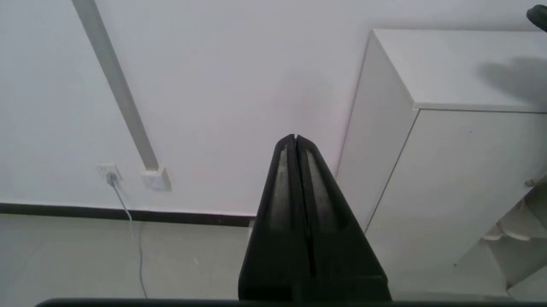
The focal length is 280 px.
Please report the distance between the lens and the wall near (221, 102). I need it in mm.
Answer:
approximately 688 mm
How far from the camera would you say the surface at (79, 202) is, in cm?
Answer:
approximately 103.6 cm
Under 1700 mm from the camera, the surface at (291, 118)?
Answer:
yes
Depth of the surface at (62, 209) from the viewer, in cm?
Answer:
approximately 106.5 cm
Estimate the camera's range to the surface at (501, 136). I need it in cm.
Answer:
approximately 38.0 cm
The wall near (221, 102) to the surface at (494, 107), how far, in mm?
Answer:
approximately 534 mm
